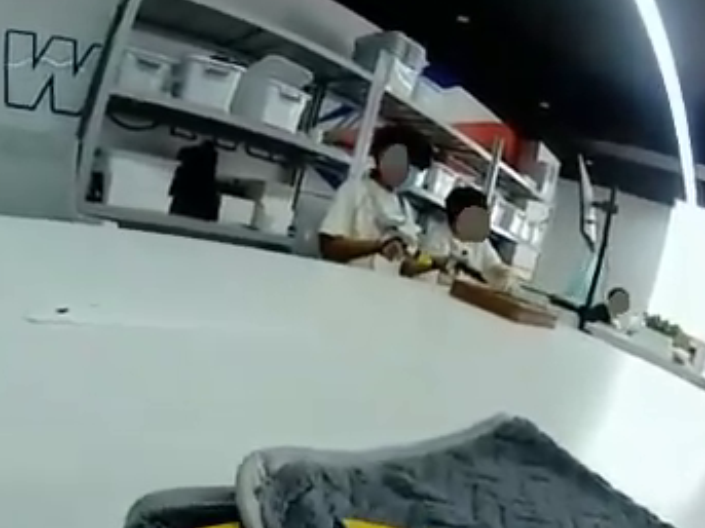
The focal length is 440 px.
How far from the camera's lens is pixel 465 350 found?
0.57 m

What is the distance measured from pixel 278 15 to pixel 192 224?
1740 mm

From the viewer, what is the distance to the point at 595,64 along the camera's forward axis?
2972mm

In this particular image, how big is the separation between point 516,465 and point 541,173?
16.452ft

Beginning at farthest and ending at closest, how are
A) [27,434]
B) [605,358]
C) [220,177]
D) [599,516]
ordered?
1. [220,177]
2. [605,358]
3. [599,516]
4. [27,434]

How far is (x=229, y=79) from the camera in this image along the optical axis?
1.91m

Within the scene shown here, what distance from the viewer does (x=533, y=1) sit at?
8.113 feet

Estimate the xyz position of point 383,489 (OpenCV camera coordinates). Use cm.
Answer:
(1.4, 8.7, 15.3)

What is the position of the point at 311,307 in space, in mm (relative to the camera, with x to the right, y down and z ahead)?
(-53, 56, 559)

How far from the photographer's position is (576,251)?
5.37 metres

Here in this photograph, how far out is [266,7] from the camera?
8.501 feet

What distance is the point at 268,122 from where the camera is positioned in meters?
2.13

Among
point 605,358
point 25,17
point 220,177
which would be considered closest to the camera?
point 605,358

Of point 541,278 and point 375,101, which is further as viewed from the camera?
point 541,278

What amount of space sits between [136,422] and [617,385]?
80.5 cm

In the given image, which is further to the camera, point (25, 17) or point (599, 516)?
point (25, 17)

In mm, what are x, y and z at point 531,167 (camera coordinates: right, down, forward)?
(2083, -1160, 4664)

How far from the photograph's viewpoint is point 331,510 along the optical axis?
0.12m

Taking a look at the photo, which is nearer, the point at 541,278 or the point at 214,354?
the point at 214,354

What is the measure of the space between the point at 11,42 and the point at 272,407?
2.60 metres

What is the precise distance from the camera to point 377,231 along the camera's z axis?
1665 millimetres

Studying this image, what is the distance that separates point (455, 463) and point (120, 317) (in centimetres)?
27.5

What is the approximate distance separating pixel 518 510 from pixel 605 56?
149.57 inches
